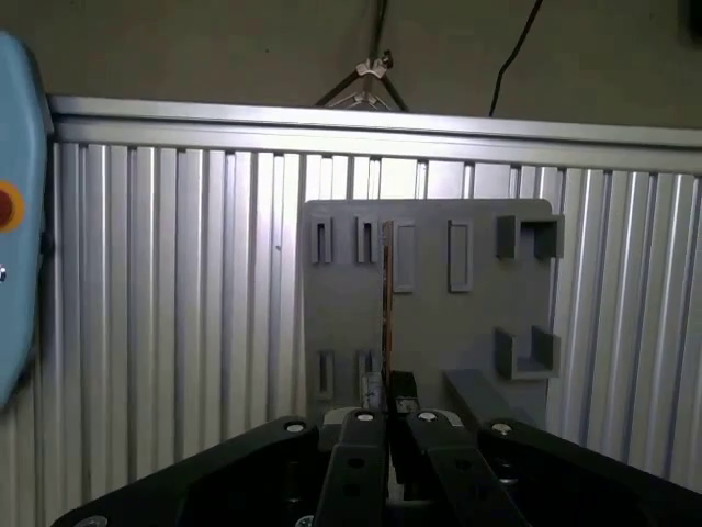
Along the camera's viewing axis, the grey tray located at [439, 331] is 36.2 centimetres out.
Pixel [338, 70] has a depth from the camera of 107.6 centimetres.
Seen from the camera, pixel [454, 46] lies at a depth of 109.9 centimetres.
Looking through the camera, pixel [683, 414] is about 38.2 centimetres away.
From the camera, pixel [463, 79] is more distant than pixel [650, 166] by 74.1 centimetres.
